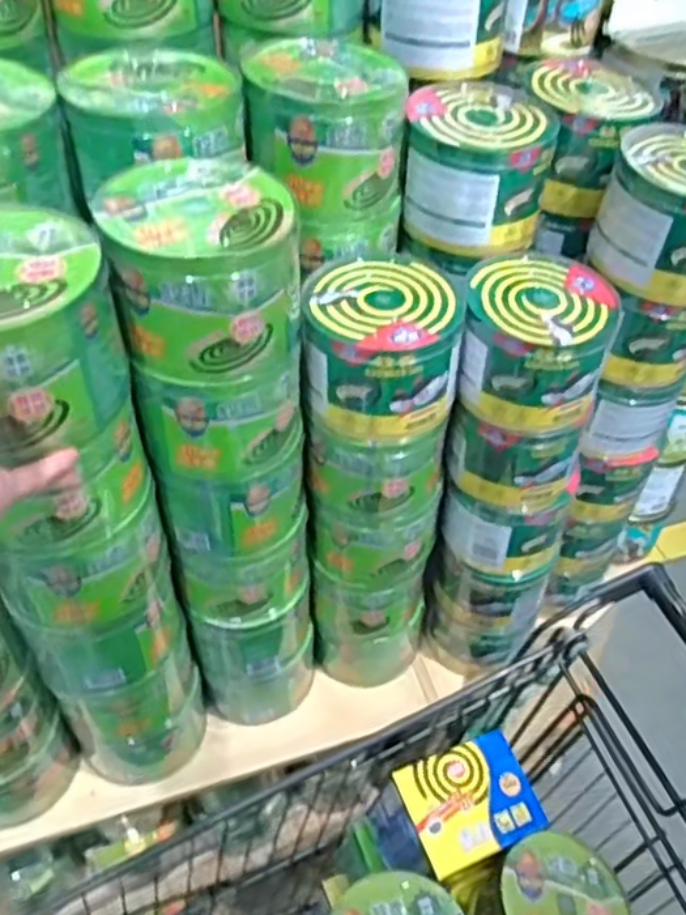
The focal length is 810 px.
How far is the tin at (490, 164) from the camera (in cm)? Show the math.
Edges: (464, 82), (464, 272)
Actual size ≈ 17.5 cm
Apparent size = 272 - 82 = 190 px
Distance from the camera = focal length × actual size / apparent size = 810 × 17.5 / 190 = 74.6 cm
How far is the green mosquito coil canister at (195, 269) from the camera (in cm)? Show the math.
Edges: (196, 159), (196, 381)
Actual size ≈ 16.1 cm
Apparent size = 381 - 159 = 222 px
Distance from the camera = focal length × actual size / apparent size = 810 × 16.1 / 222 = 58.7 cm
